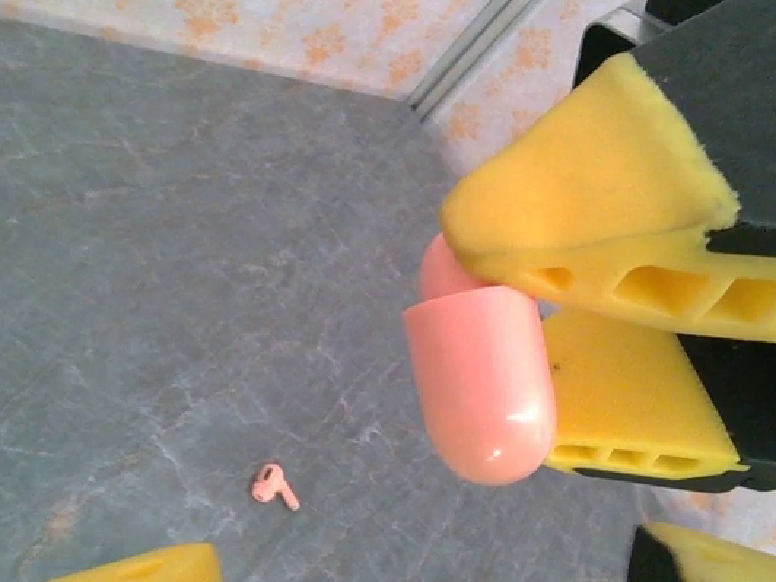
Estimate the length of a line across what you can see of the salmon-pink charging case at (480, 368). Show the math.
Real size: about 3.6 cm
Endpoints: (463, 269), (501, 483)
Size in the image = sqrt((501 - 463)^2 + (483 - 269)^2) = 217 px
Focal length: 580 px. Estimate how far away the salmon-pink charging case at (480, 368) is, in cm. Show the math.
Depth = focal length * real size / size in the image = 580 * 3.6 / 217 = 9.6 cm
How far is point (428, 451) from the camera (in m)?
0.456
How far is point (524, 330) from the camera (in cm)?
9.3
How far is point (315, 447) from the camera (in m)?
0.388
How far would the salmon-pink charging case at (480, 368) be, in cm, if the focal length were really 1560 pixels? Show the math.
Depth = focal length * real size / size in the image = 1560 * 3.6 / 217 = 25.9 cm
